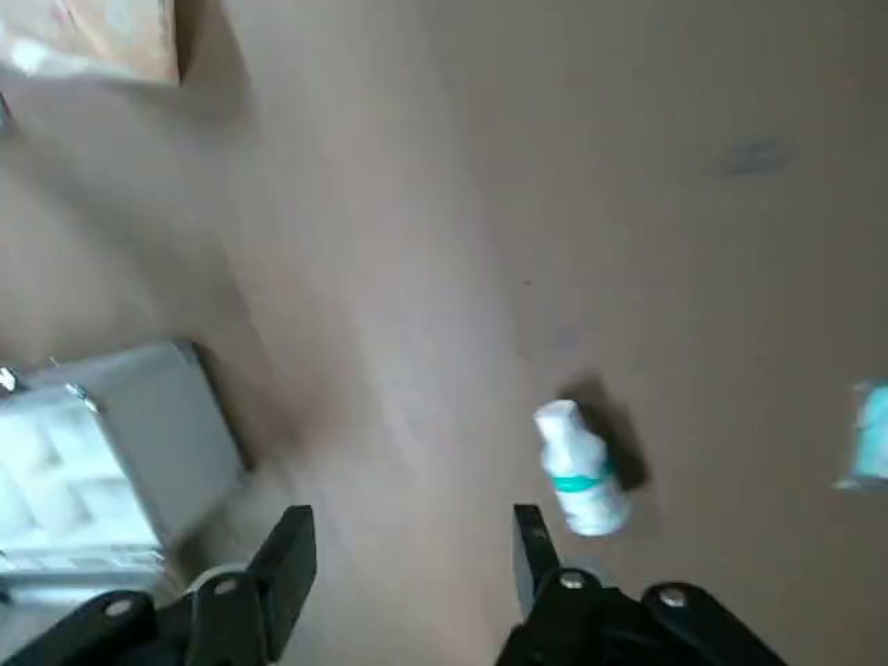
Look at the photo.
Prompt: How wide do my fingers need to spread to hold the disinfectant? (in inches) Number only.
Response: 1.7

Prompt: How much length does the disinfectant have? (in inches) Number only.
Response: 4.2

